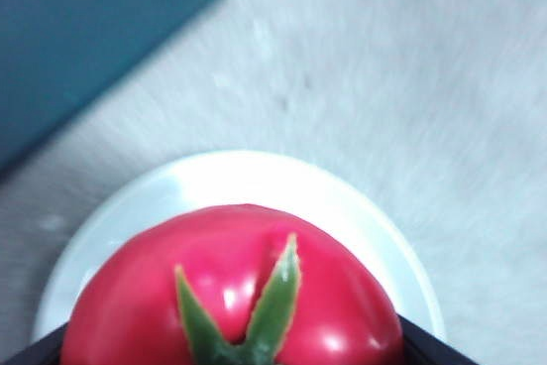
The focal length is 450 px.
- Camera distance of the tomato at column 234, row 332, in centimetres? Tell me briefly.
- Its depth is about 9.0 cm.
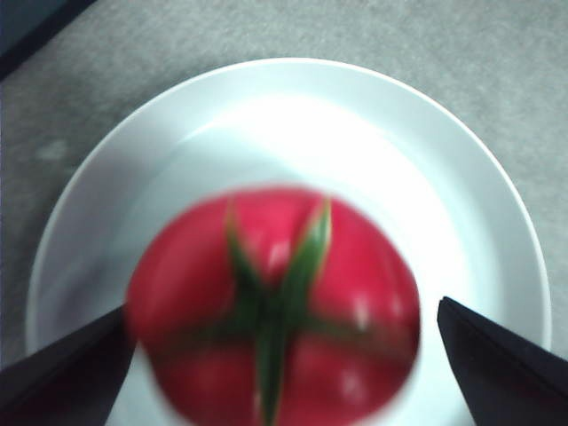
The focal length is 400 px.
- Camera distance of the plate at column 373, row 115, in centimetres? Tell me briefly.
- Its depth is about 16.8 cm.
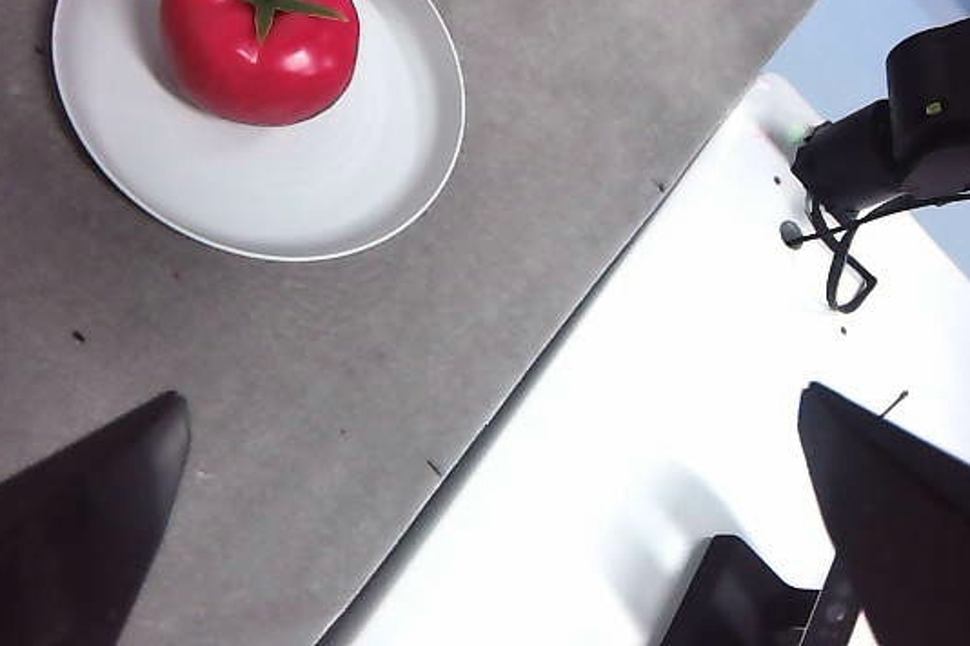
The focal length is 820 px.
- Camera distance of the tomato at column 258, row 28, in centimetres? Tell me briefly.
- Its depth is about 33.3 cm.
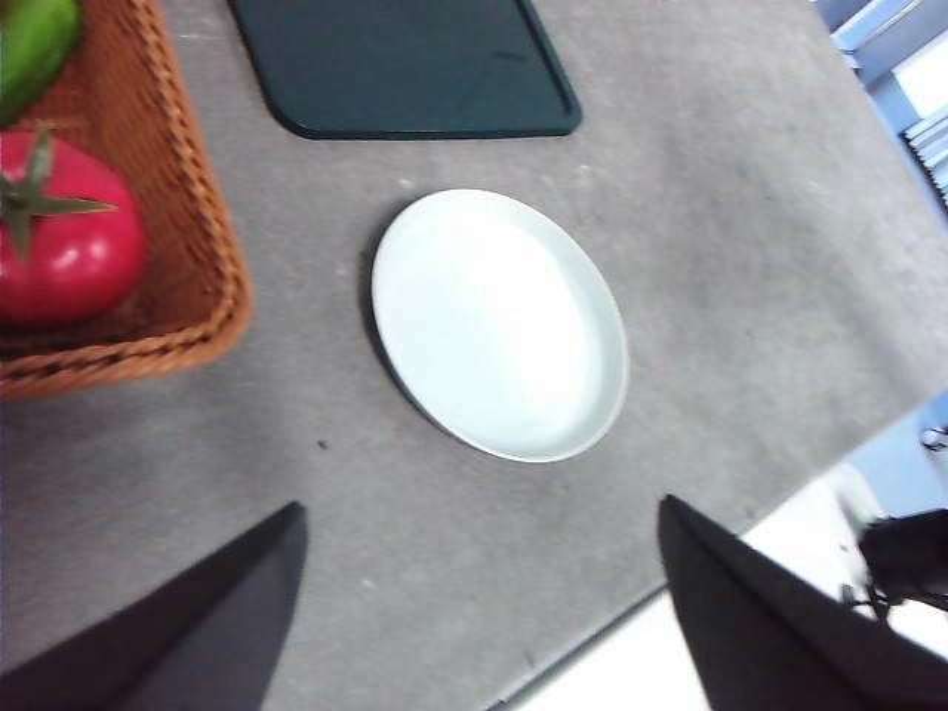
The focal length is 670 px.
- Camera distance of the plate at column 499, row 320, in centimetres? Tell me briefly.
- Its depth is about 44.0 cm.
